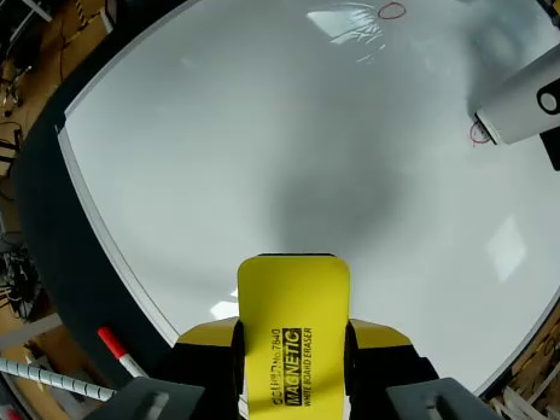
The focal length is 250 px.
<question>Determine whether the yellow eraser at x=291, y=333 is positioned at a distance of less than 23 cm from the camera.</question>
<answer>Yes.</answer>
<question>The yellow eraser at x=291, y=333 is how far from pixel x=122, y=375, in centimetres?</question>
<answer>26.3 cm.</answer>
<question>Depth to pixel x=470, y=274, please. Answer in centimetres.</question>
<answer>18.4 cm.</answer>
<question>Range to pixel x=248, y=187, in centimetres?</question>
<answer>19.7 cm.</answer>
